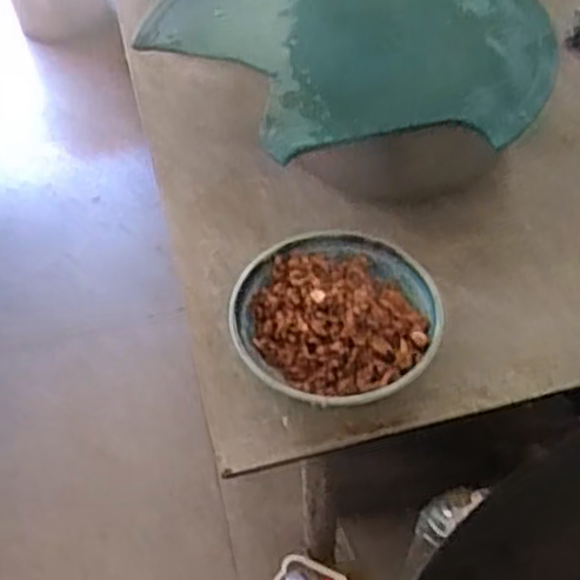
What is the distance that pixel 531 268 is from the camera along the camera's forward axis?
24.85 inches

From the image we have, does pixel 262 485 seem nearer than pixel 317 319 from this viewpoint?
No

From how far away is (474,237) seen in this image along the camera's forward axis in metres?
0.65

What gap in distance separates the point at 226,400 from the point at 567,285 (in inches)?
11.06

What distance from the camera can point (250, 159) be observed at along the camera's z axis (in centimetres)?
70.4

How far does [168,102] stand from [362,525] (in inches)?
30.56

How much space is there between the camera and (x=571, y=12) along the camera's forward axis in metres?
0.79

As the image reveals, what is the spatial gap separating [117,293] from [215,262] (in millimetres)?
1047

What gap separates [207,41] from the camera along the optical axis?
0.63 m

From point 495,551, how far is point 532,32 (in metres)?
0.39

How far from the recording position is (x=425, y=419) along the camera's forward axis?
1.826 feet

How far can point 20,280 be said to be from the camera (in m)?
1.69

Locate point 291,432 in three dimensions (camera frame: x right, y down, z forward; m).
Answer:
(0.001, 0.101, 0.560)

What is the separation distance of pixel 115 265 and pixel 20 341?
259 mm

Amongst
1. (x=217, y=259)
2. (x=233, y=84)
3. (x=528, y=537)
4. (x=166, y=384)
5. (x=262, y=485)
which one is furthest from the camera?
(x=166, y=384)

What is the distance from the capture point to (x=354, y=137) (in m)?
0.56

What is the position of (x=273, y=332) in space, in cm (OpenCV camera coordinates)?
(-1.2, 3.0, 56.7)

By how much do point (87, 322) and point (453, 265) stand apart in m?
1.12

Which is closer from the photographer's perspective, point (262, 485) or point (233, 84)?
point (233, 84)

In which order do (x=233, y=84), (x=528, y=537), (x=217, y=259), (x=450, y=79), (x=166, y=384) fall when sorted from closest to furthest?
1. (x=528, y=537)
2. (x=450, y=79)
3. (x=217, y=259)
4. (x=233, y=84)
5. (x=166, y=384)

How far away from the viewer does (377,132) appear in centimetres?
56.3

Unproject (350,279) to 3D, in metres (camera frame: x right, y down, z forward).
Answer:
(0.045, -0.008, 0.587)

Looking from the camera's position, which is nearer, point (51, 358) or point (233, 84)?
point (233, 84)
